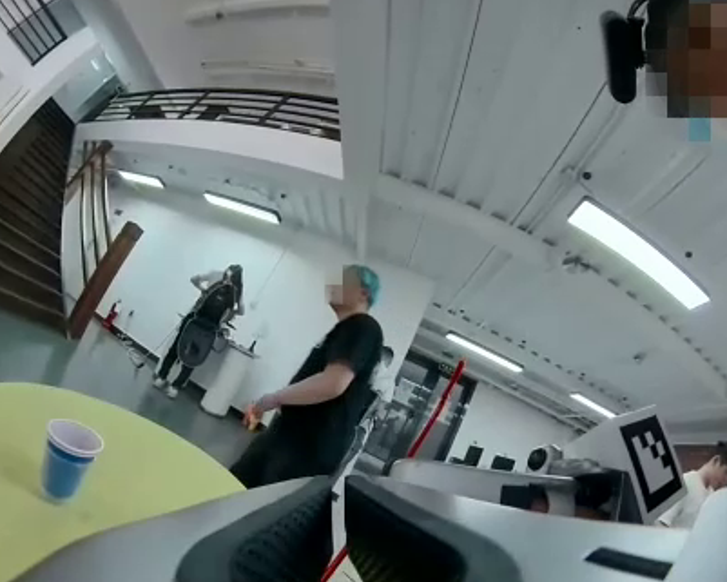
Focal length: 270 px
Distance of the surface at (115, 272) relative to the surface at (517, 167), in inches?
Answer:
Approx. 134.4 in.
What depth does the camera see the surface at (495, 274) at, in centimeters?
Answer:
Approx. 276.1 cm.
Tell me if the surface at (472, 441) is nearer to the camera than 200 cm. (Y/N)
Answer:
N.
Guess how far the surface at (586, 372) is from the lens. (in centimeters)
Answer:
Approx. 330.6 cm.
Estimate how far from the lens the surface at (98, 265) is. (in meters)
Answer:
Approx. 1.896 m.
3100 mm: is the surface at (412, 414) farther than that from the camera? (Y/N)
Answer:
Y.
